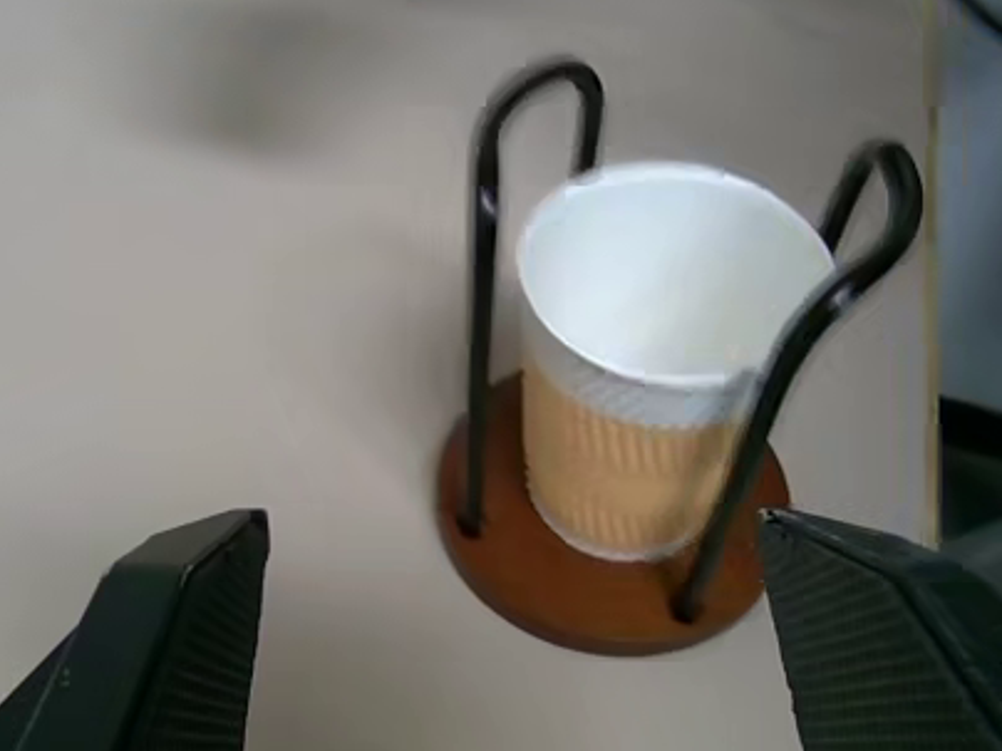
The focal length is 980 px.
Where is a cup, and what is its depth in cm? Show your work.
Pixel: (663, 271)
Opposite edges: (544, 519), (719, 171)
Size in pixels = sqrt((719 - 544)^2 + (519 - 171)^2) = 390 px
Physical size ≈ 10.4 cm
Depth = focal length * physical size / size in pixels = 980 * 10.4 / 390 = 26.1 cm
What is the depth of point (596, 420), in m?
0.233
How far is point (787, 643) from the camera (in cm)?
9.9
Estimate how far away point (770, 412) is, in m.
0.215
